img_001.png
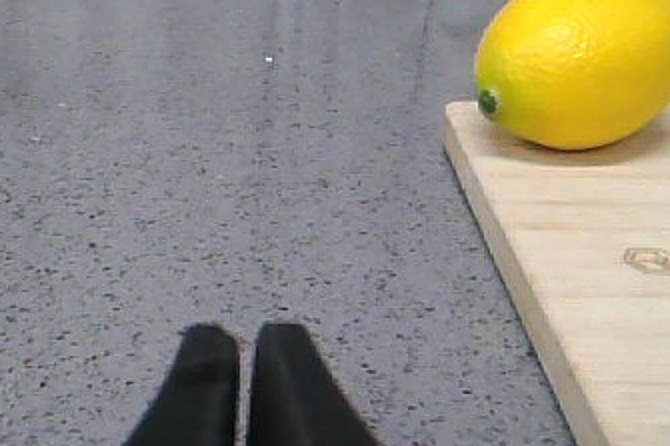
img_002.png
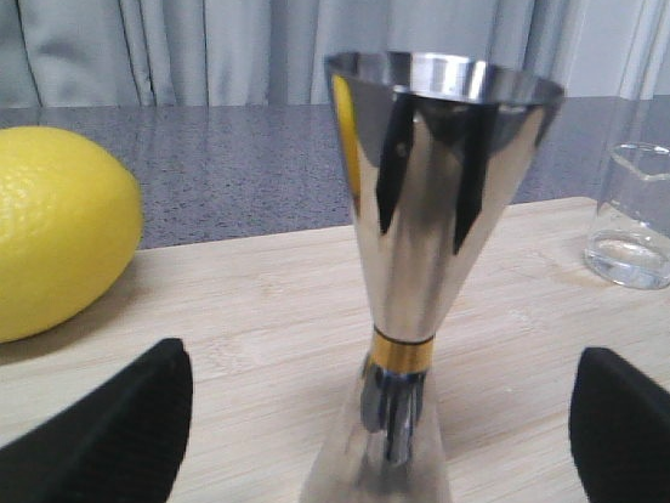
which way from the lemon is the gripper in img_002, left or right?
Right

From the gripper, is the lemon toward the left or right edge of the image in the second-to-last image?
Right

